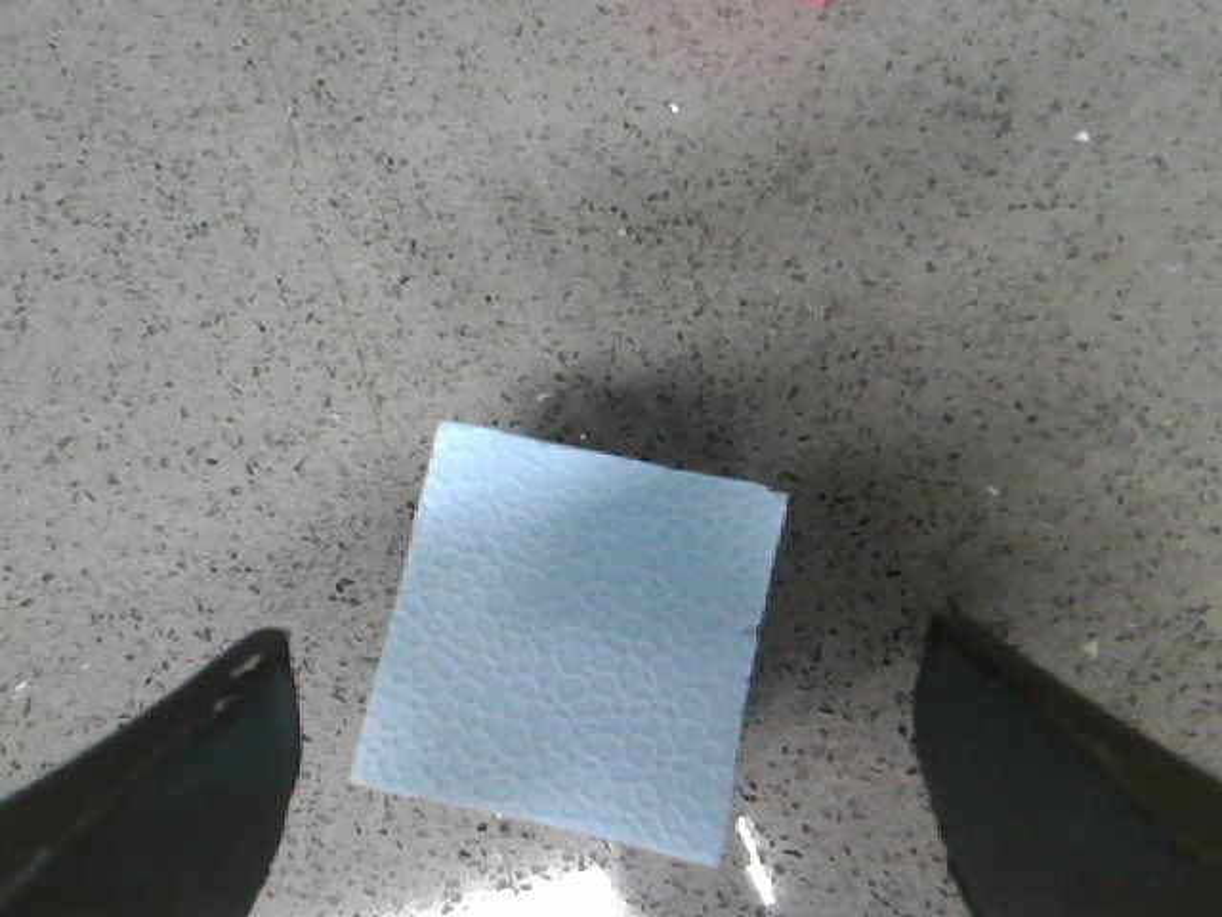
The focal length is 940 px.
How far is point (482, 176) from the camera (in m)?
0.23
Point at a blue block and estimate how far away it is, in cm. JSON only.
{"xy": [566, 667], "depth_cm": 15.0}
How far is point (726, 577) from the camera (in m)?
0.15
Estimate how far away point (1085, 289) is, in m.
0.22
